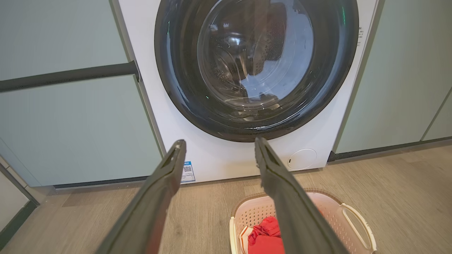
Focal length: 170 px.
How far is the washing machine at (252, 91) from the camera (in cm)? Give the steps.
Actual span: about 61.4 cm
Opposite edges: (141, 91), (351, 91)
Apparent span = 351 - 141 = 210 px
Depth = focal length * actual span / apparent span = 170 * 61.4 / 210 = 49.7 cm
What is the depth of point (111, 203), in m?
0.672
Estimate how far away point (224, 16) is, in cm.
39.5
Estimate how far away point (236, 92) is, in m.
0.511
